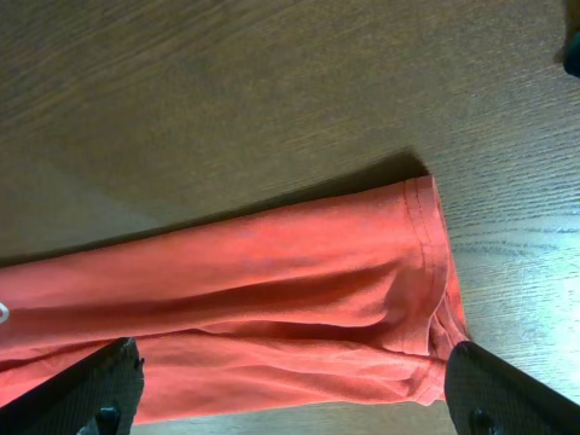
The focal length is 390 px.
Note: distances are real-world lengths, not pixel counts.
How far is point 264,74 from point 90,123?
4.96 inches

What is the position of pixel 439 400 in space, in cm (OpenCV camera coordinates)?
(10.7, 13.2, 28.0)

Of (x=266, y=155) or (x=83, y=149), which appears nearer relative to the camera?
(x=266, y=155)

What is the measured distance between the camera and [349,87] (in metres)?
0.212

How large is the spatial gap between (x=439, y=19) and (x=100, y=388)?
8.08 inches

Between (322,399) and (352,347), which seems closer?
(352,347)

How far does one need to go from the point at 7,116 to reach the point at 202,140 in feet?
0.484

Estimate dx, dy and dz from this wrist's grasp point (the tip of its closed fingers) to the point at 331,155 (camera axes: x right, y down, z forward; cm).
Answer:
(2.4, -7.1, 13.4)

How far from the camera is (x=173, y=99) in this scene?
9.42 inches

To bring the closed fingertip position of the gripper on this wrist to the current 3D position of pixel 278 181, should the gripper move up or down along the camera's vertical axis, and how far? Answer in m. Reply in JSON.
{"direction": "up", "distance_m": 0.057}

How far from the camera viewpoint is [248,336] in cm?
27.4

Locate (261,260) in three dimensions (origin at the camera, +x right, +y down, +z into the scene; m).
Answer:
(-0.019, 0.028, 0.259)

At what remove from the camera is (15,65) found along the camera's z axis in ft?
0.842

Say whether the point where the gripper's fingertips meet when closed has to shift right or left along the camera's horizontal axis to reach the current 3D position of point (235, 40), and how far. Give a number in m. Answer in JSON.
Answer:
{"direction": "left", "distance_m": 0.031}

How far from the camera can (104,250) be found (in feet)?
0.974

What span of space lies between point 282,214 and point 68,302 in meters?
0.198

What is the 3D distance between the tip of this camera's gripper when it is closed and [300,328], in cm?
17.5

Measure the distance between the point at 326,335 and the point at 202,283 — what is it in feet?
0.306

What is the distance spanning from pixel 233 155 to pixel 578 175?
7.53 inches

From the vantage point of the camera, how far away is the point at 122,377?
0.085m

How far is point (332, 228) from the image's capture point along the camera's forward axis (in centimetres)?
23.8

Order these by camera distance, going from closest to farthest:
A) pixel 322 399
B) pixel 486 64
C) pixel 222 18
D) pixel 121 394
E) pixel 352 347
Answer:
1. pixel 121 394
2. pixel 486 64
3. pixel 222 18
4. pixel 352 347
5. pixel 322 399

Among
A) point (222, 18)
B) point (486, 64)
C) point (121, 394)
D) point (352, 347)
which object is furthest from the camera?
point (352, 347)

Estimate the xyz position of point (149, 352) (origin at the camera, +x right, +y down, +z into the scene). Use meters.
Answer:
(-0.110, 0.105, 0.307)

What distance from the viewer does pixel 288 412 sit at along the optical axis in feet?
1.054

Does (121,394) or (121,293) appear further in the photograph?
(121,293)

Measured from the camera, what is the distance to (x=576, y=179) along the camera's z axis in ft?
0.666
